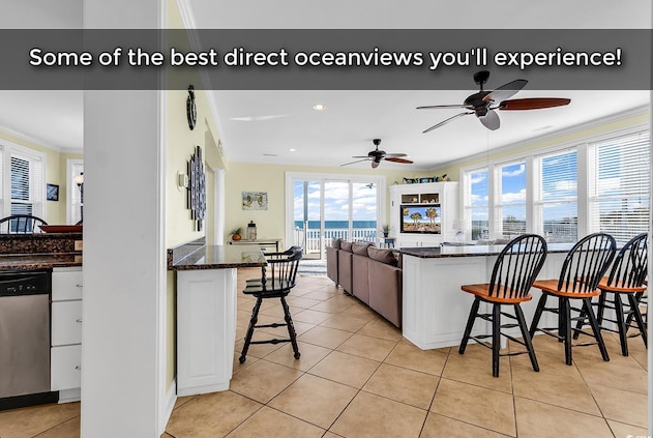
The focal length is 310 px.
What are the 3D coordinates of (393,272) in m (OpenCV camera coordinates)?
(0.66, 0.53, 3.05)

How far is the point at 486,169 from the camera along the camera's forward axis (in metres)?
6.65

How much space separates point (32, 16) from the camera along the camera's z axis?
2.23m

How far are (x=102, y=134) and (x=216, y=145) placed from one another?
2.93m

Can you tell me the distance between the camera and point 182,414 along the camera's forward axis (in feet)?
5.87

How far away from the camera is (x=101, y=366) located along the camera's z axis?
59.9 inches

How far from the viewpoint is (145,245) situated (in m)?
1.53

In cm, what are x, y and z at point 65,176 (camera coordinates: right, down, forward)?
(-502, -82, 598)

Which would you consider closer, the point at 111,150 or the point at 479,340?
the point at 111,150

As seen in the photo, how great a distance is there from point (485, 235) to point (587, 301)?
4.47 meters

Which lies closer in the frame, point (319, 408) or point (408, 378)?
point (319, 408)

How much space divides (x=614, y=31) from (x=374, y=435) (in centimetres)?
338

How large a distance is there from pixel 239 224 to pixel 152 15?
237 inches

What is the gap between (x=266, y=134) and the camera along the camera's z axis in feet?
16.8

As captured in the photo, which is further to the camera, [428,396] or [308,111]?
[308,111]

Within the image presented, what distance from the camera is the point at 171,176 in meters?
1.84

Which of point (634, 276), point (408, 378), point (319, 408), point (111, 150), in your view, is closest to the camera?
point (111, 150)

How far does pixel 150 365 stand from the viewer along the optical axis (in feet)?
5.08

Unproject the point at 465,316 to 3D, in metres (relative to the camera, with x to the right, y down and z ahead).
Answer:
(1.23, 0.86, 2.75)

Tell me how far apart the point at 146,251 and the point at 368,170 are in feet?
23.2

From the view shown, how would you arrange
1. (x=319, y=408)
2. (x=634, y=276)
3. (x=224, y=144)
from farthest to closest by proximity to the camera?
(x=224, y=144) → (x=634, y=276) → (x=319, y=408)

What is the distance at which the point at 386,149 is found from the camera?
6.26 m

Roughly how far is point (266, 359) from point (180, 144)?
5.71 feet
